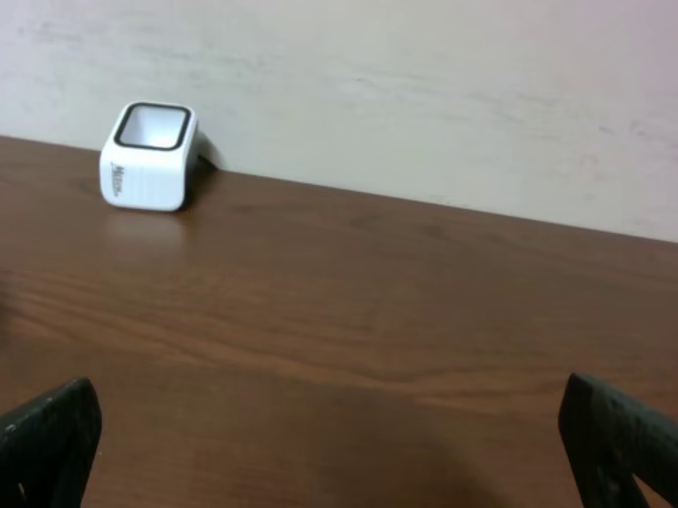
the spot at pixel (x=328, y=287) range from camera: 416 mm
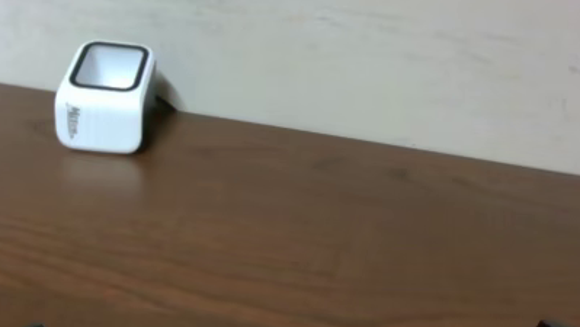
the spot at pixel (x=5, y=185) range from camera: 421 mm
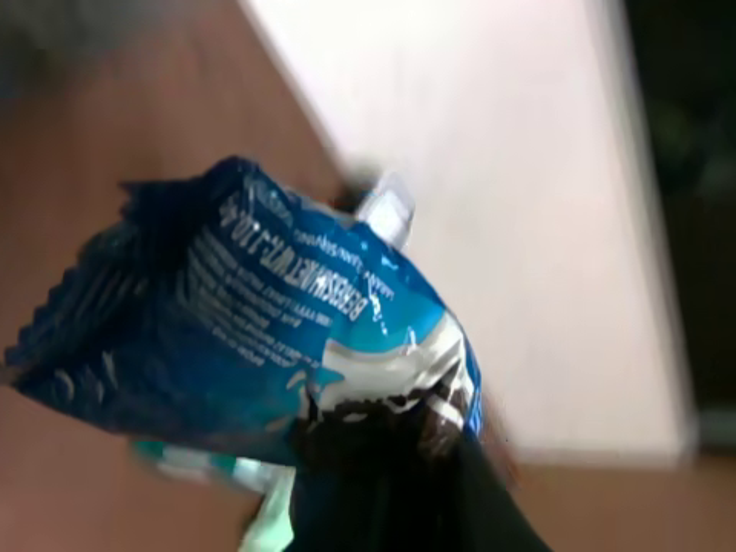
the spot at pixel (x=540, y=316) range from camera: 823 mm
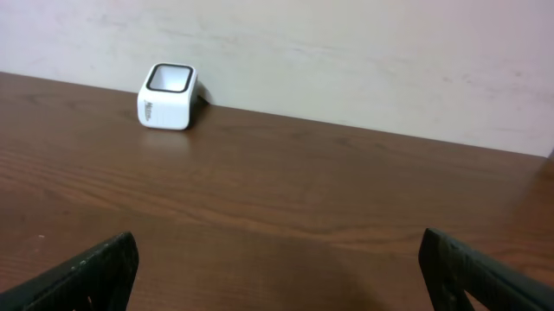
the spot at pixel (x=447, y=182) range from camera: 461 mm
